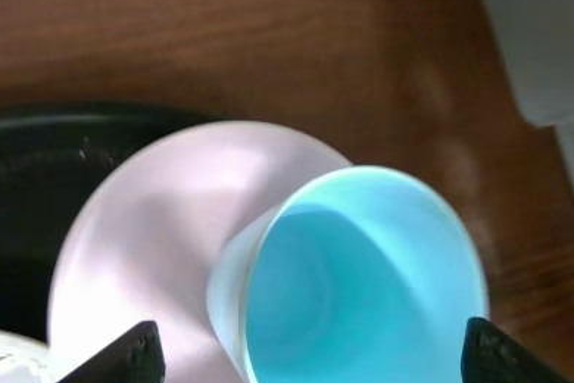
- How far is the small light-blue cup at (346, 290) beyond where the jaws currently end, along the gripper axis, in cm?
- 8.3 cm.
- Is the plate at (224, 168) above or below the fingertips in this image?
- In the image, the plate at (224, 168) is above the fingertips.
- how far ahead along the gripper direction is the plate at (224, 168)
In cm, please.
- 8.6 cm in the pointing direction.
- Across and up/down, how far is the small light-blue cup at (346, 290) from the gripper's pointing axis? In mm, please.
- To line the gripper up with the small light-blue cup at (346, 290) in its own frame, it should move 13 mm to the right and 55 mm down.
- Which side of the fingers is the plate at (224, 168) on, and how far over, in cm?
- Something like 3.2 cm to the left.
